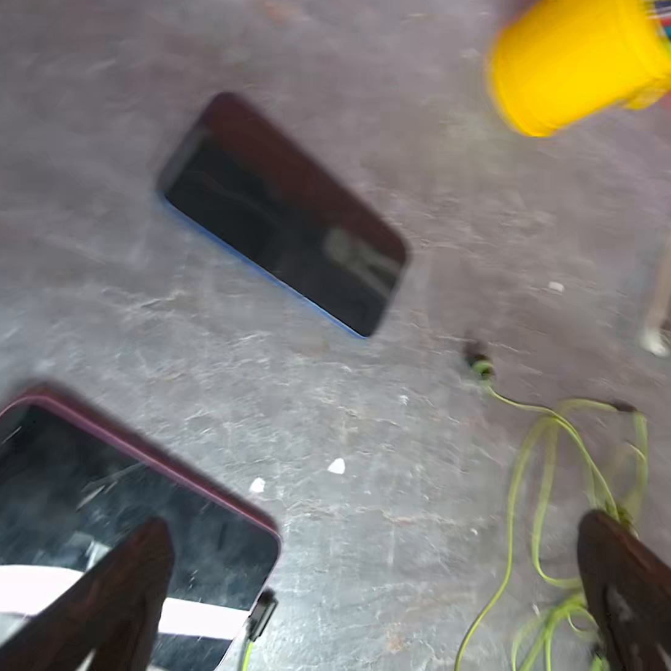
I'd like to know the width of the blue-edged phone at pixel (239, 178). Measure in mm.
68 mm
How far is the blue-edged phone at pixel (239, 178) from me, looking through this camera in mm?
223 mm
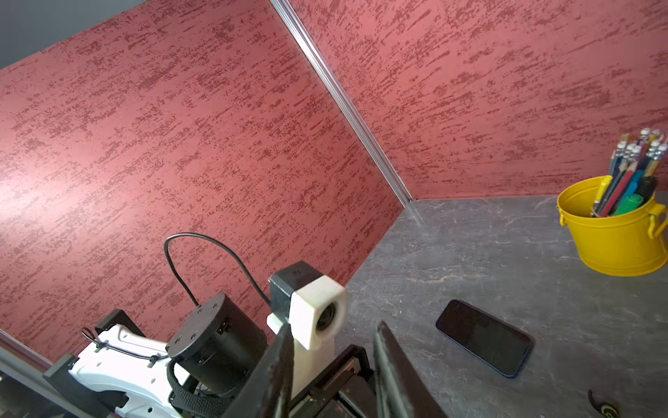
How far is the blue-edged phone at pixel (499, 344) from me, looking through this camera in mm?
388 mm
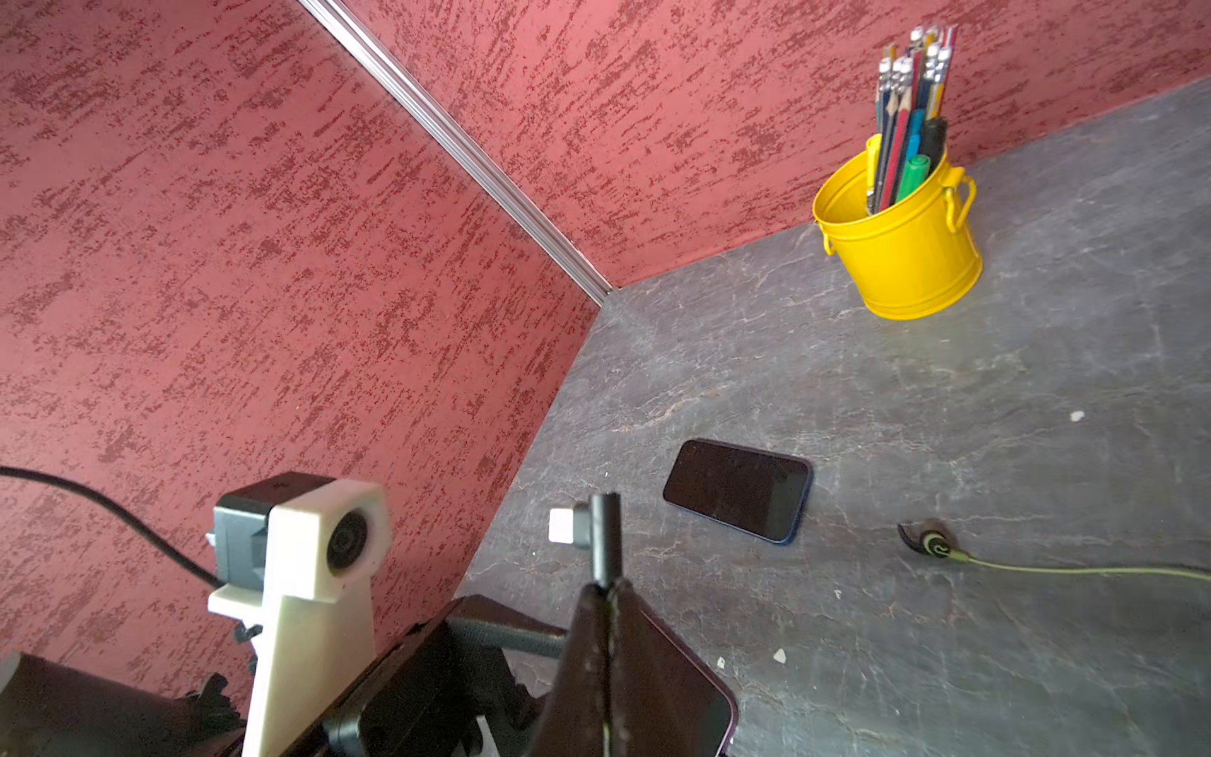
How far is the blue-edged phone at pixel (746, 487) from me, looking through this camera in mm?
394 mm
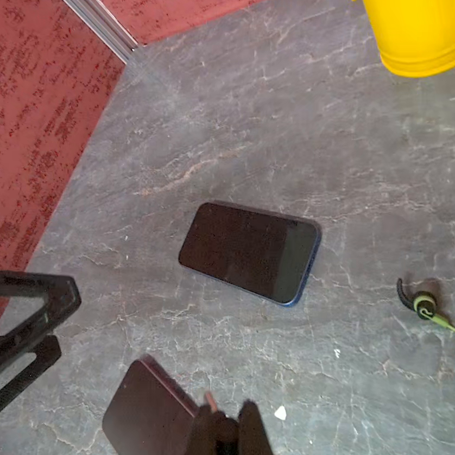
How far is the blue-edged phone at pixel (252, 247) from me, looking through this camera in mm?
341 mm
